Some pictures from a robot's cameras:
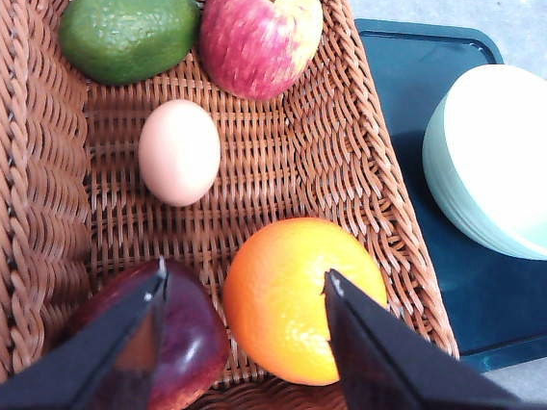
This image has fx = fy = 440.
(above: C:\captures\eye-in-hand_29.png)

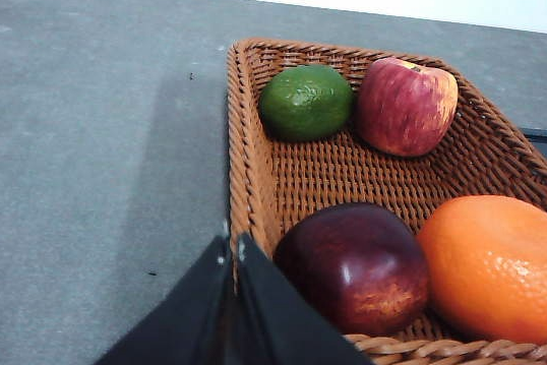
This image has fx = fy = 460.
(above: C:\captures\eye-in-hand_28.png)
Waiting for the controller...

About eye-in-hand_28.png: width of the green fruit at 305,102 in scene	2.9 inches
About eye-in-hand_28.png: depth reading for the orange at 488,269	8.0 inches
